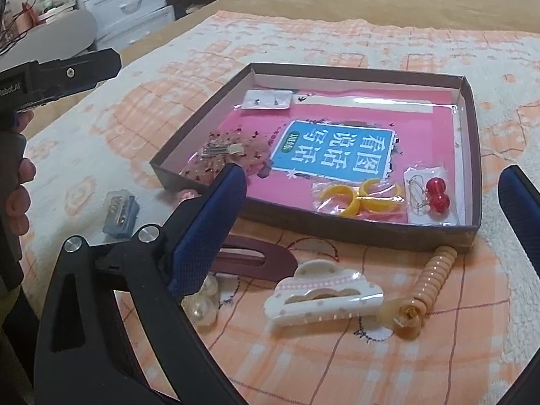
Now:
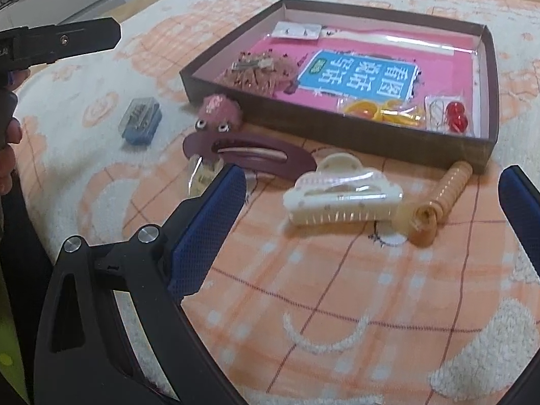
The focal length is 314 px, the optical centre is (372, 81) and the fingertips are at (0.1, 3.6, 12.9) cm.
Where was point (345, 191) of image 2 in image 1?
[325, 296]
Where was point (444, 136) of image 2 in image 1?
[425, 227]
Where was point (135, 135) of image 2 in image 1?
[115, 230]
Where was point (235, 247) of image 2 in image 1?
[226, 351]
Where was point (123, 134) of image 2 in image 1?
[104, 228]
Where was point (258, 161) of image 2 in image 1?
[235, 264]
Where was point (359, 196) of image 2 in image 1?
[339, 301]
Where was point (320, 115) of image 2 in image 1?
[294, 213]
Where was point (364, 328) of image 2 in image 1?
out of view
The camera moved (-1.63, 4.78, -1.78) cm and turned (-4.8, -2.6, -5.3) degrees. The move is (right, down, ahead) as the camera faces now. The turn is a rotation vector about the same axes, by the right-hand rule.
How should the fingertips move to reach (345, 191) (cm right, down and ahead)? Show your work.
Match in image 1: (325, 296)
Lens distortion: too large to triangulate
Depth: about 19.0 cm
Right of the camera: about -1.7 cm
Down from the camera: about 6.9 cm
Offset = (right, down, depth) - fingertips = (-1.7, 6.9, 19.0) - (0.1, 3.6, 12.9) = (-1.8, 3.3, 6.1) cm
If I closed now, would that point be between the fingertips? no
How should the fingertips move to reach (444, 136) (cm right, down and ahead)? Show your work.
Match in image 1: (425, 227)
Lens distortion: too large to triangulate
Depth: about 22.1 cm
Right of the camera: about 5.3 cm
Down from the camera: about 4.0 cm
Offset = (right, down, depth) - fingertips = (5.3, 4.0, 22.1) - (0.1, 3.6, 12.9) = (5.2, 0.4, 9.2) cm
If I closed now, would that point be between the fingertips? no
